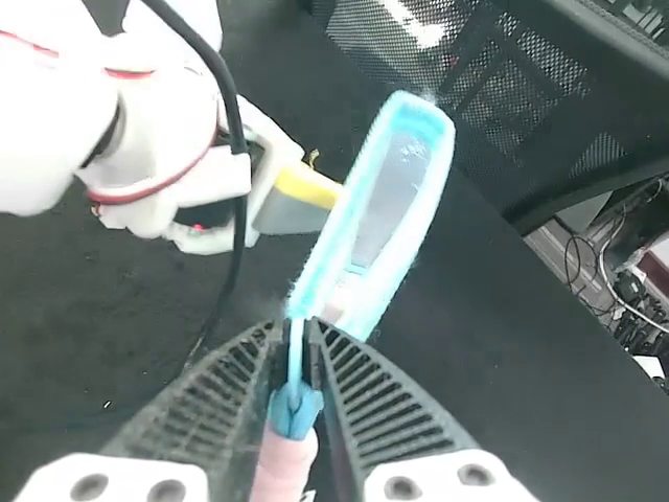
Let me know the depth of the spot at 440,246.
16.6 inches.
Who's farther from the camera here, the spot at 151,380 or the spot at 399,310?
The spot at 399,310.
The spot at 399,310 to the spot at 46,356, how far?
9.7 inches.
Say which is nearer to the lens: the spot at 486,234 or the spot at 131,405.
The spot at 131,405.
i need the depth for the spot at 17,377
11.2 inches.
I need the actual distance from the spot at 131,405 to the spot at 440,246, not the on-screen one.
10.7 inches.
